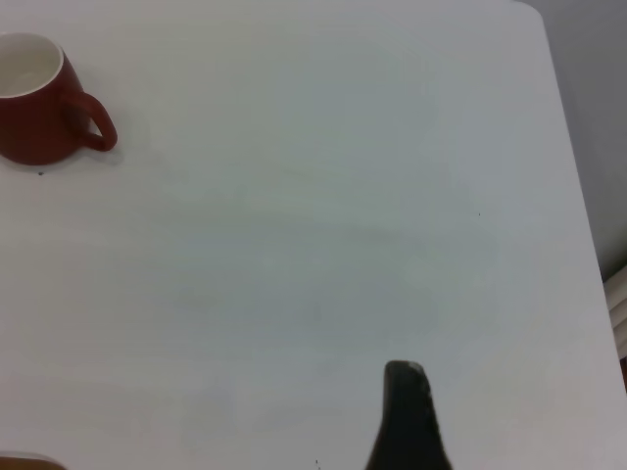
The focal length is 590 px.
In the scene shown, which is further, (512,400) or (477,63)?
(477,63)

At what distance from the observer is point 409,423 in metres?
0.10

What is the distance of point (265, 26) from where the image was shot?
667 millimetres

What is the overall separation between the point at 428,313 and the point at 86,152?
0.35 metres

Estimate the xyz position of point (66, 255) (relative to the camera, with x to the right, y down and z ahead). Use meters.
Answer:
(-0.206, 0.013, 0.511)

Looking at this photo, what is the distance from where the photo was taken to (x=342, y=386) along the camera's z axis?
0.48 metres

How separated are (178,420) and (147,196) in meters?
0.21

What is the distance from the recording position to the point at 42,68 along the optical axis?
0.52 meters

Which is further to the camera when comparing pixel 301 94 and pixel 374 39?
pixel 374 39

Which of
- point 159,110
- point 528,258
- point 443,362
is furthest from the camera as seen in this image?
point 159,110

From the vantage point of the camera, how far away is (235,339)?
19.20 inches

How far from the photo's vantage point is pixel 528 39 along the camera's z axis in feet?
2.27

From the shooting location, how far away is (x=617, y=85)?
2.592 ft

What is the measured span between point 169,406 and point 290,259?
0.519ft

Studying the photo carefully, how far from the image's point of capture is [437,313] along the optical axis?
0.52 m

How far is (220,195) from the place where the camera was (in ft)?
1.82

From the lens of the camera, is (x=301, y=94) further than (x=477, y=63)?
No

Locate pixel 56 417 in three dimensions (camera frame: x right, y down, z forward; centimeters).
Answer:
(-18.7, 13.2, 44.7)

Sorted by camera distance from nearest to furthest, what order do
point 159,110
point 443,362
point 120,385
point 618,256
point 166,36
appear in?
point 120,385, point 443,362, point 159,110, point 166,36, point 618,256

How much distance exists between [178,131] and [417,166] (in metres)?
0.24

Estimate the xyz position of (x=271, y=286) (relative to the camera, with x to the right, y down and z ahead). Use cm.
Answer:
(-3.1, 4.0, 51.3)

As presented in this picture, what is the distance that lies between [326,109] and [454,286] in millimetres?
226

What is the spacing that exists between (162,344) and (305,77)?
0.32 m
